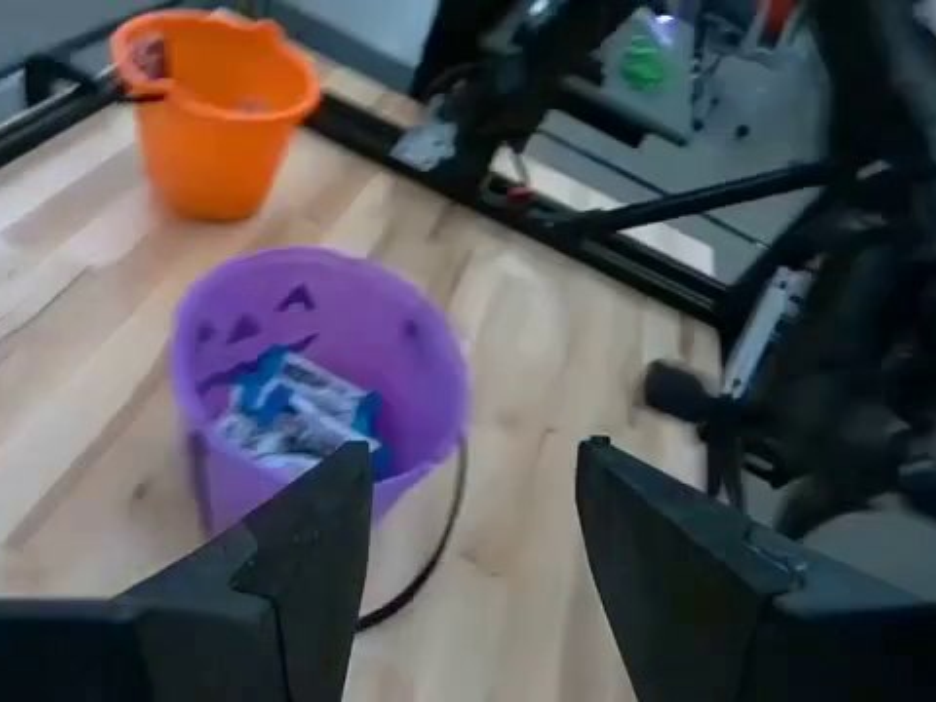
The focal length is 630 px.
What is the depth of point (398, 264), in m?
0.647
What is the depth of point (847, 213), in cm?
36.0
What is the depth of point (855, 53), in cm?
35.3
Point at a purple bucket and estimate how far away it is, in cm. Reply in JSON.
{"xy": [307, 299], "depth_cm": 44.2}
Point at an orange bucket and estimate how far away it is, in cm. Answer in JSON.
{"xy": [229, 57], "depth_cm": 59.7}
